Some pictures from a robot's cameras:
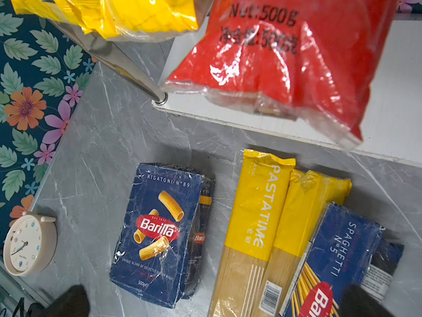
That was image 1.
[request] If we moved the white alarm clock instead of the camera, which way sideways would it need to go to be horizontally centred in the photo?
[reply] Right.
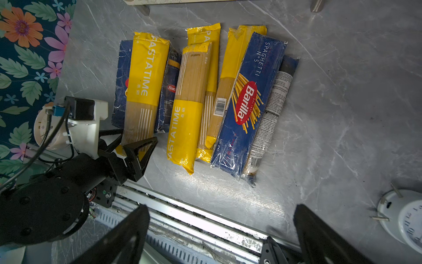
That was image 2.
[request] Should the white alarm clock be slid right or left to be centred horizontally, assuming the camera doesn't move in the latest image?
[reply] Left.
